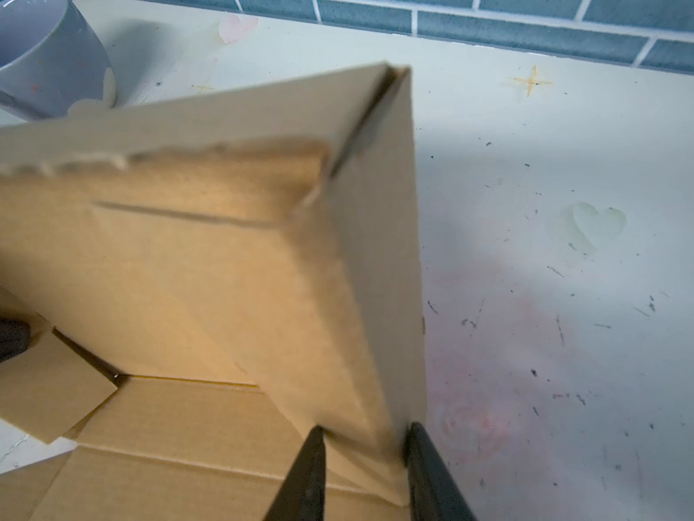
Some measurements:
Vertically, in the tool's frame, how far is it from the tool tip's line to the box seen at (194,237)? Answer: up by 68 millimeters
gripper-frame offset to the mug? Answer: left by 280 millimeters, up by 125 millimeters and forward by 243 millimeters
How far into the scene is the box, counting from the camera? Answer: 53 millimeters
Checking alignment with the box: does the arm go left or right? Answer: left
